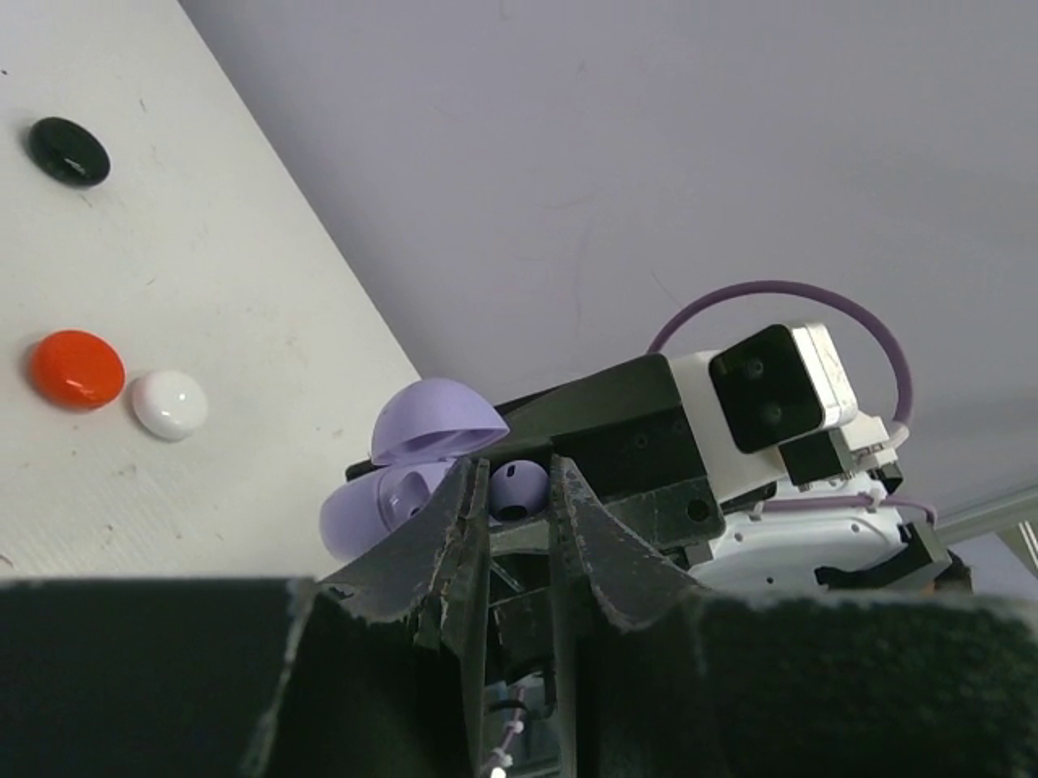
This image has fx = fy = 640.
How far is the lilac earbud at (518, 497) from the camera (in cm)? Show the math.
True size ≈ 1.3 cm
Endpoints: (518, 461), (518, 519)
Apparent size = 519 - 461 = 58 px
Depth = focal length · true size / apparent size = 640 · 1.3 / 58 = 14.3 cm
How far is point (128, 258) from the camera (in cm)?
45.8
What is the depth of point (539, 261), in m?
0.740
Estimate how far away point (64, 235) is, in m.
0.420
